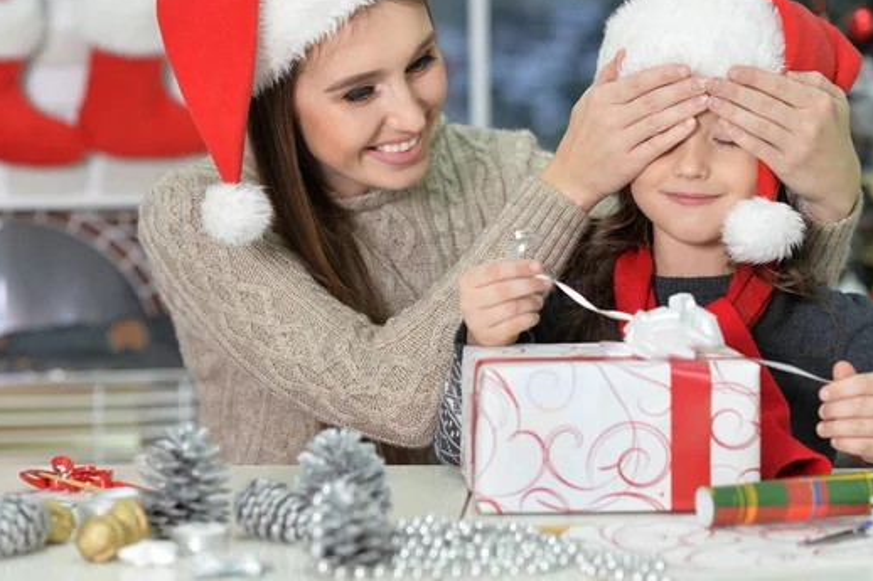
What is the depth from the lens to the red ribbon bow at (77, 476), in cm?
136.2
